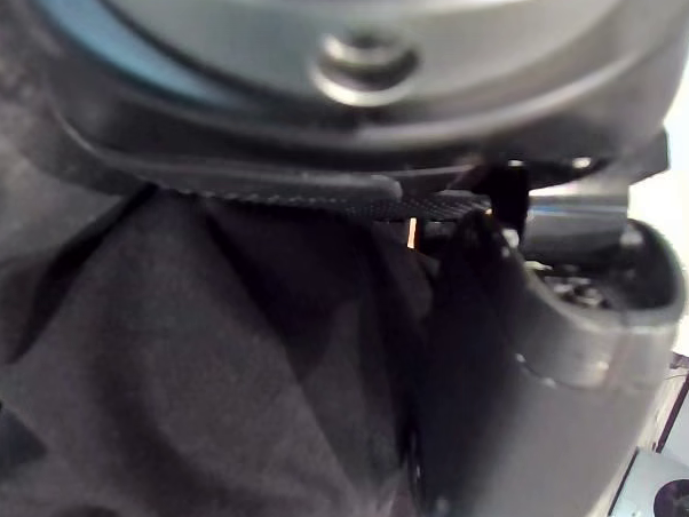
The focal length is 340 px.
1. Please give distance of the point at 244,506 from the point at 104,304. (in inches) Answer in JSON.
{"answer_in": 2.1}
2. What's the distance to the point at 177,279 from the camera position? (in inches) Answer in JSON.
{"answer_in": 3.1}
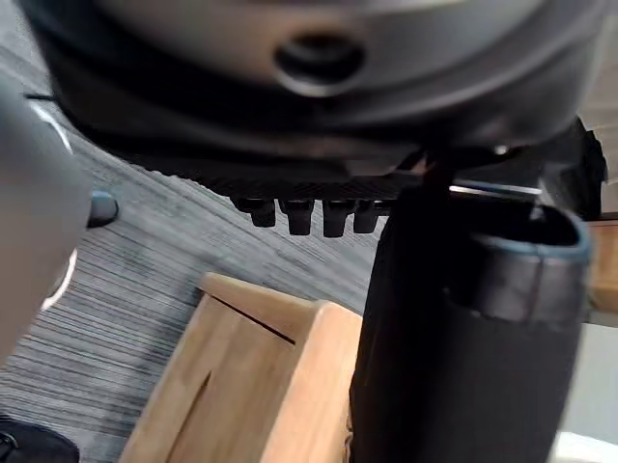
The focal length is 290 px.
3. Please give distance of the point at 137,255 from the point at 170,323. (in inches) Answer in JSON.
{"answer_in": 6.1}
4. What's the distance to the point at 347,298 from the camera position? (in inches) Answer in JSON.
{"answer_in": 34.6}
